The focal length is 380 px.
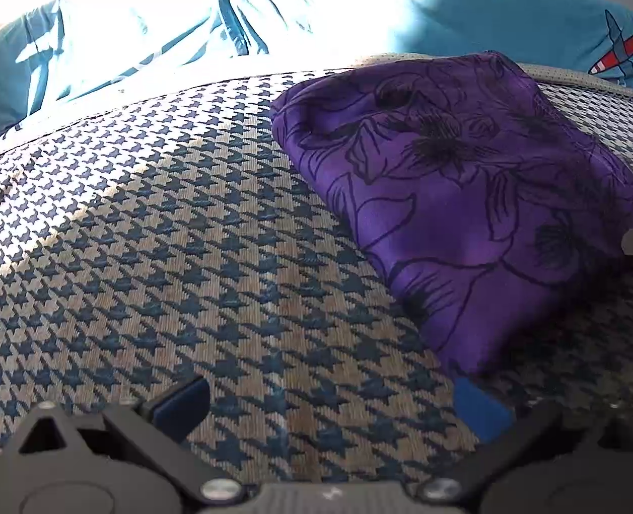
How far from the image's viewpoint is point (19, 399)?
0.166 meters

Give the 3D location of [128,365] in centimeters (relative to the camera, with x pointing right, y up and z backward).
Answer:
(-10.7, -5.9, -18.7)

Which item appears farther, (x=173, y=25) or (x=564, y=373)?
(x=173, y=25)

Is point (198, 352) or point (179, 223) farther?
point (179, 223)

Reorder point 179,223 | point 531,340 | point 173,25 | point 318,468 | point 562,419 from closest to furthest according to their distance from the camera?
1. point 562,419
2. point 318,468
3. point 531,340
4. point 179,223
5. point 173,25

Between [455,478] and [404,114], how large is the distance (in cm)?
24.1

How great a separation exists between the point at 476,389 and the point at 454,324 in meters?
0.054

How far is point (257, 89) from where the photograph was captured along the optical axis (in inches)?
14.78

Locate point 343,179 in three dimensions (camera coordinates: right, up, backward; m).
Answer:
(0.016, 0.047, -0.223)

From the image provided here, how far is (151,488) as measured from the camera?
0.055 metres

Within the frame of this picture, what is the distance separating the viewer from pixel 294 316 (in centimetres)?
20.5

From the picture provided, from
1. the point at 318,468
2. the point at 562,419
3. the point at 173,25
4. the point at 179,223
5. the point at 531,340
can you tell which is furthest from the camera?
the point at 173,25

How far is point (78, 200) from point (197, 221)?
0.131 metres

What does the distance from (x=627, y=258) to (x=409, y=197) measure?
0.146m

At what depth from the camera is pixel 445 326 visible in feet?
0.539

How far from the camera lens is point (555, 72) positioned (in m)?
0.428

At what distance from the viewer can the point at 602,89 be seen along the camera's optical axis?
0.439 metres

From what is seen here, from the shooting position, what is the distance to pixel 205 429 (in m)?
0.163

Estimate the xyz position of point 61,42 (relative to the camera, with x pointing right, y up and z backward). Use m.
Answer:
(-0.334, 0.291, -0.347)

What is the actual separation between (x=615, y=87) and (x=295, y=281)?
0.650m

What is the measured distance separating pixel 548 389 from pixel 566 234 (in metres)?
0.086

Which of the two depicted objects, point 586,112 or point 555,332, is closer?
point 555,332

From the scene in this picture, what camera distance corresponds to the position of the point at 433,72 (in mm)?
282
